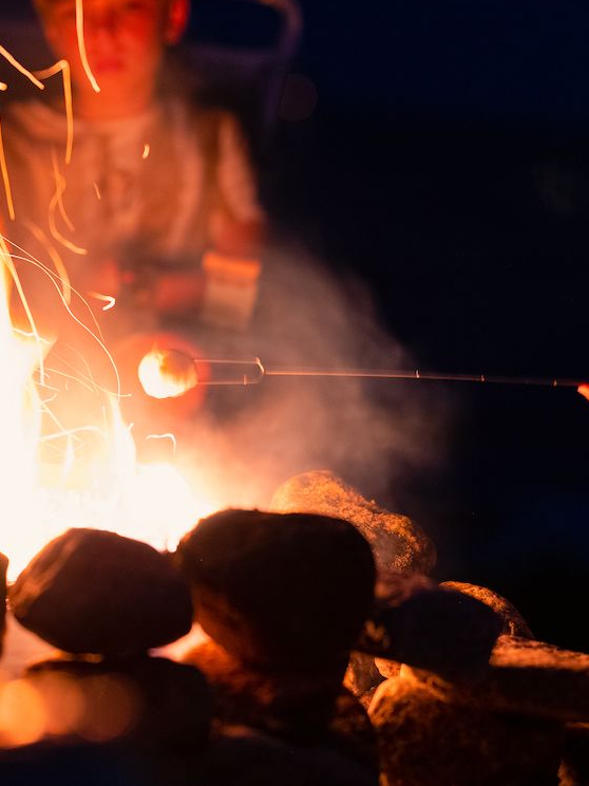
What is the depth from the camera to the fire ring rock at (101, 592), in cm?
219.1
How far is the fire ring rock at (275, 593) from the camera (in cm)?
220.5
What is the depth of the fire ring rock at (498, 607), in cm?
240.1
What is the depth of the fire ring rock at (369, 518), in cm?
246.9
